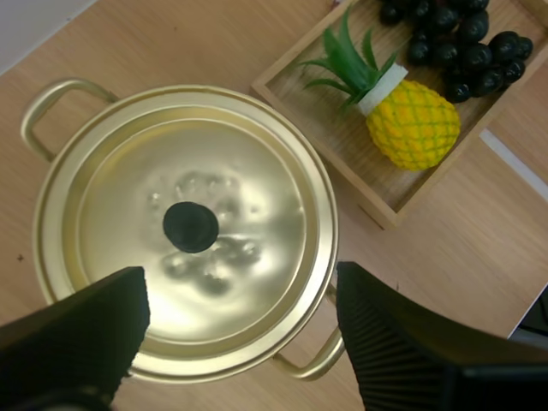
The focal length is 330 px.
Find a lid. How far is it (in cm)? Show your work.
Pixel: (258, 197)
Edges: (76, 133), (302, 327)
Span in the image = sqrt((302 - 76)^2 + (327 - 133)^2) = 298 px
Real span ≈ 17.0 cm
Depth = focal length * real span / span in the image = 330 * 17.0 / 298 = 18.8 cm
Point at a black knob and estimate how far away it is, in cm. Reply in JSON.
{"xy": [190, 226], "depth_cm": 16.6}
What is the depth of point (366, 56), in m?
0.25
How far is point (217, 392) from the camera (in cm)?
25.0
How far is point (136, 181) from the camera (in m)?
0.19
